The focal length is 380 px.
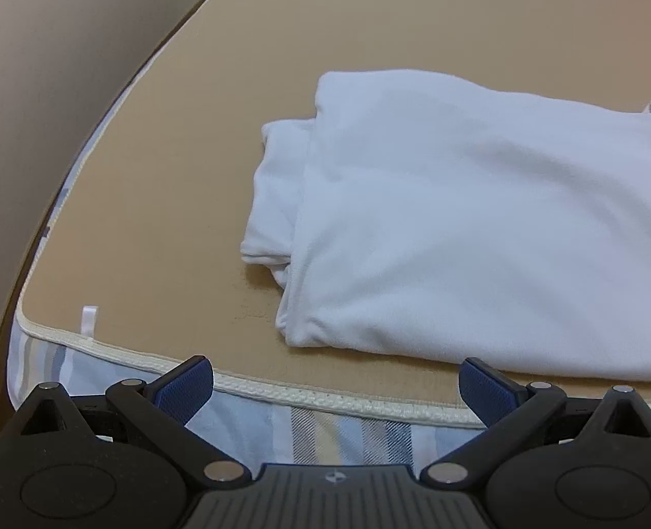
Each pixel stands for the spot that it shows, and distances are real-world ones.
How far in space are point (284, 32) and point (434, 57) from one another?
0.237m

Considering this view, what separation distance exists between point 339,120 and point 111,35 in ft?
5.261

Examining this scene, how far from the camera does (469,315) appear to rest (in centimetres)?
23.3

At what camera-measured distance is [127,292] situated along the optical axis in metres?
0.323

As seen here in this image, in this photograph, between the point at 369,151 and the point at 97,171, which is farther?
the point at 97,171

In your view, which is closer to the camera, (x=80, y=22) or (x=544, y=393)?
(x=544, y=393)

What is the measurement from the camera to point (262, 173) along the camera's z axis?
312 millimetres

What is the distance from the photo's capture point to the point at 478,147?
0.287m

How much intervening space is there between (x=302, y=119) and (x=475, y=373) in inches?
12.79

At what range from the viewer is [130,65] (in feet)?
4.693

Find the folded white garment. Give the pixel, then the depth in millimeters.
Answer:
[503, 244], 245 millimeters

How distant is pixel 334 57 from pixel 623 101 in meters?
0.357

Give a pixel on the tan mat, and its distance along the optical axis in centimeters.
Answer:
[401, 3], 47.6 centimeters

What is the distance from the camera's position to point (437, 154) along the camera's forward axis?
299 millimetres

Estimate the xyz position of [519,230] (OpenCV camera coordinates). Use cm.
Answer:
(13.6, -2.5, 24.4)

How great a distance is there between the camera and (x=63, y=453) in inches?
2.21

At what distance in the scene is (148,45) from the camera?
4.859 ft

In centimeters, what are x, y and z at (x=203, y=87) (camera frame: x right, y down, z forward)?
(-16.7, -24.0, 46.0)

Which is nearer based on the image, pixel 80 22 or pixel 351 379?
pixel 351 379
